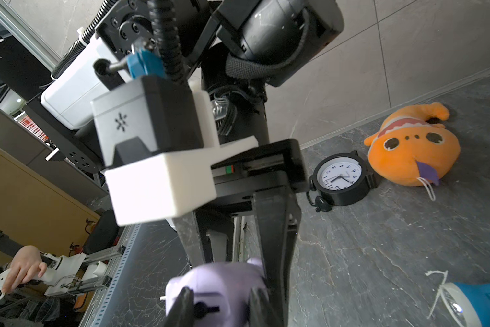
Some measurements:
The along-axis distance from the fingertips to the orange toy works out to 25.8 cm.
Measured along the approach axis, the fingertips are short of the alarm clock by 33.4 cm.
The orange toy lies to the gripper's right.
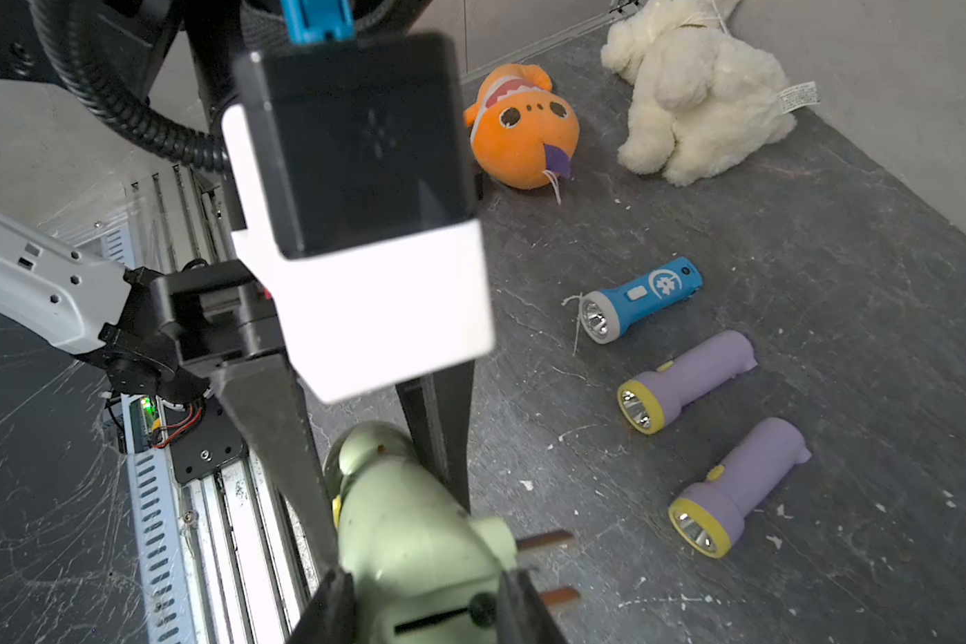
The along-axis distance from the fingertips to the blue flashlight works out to 33.2 cm.
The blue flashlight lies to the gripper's right.
